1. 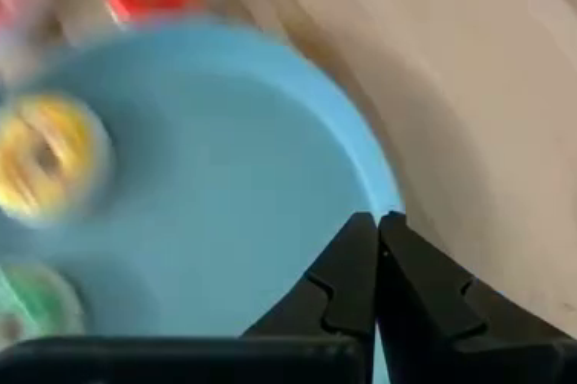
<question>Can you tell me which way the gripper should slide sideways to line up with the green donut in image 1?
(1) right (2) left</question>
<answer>(2) left</answer>
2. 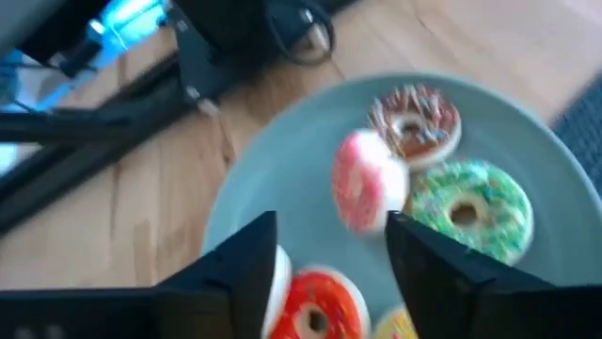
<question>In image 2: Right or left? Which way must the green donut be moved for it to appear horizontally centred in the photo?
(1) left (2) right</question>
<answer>(1) left</answer>
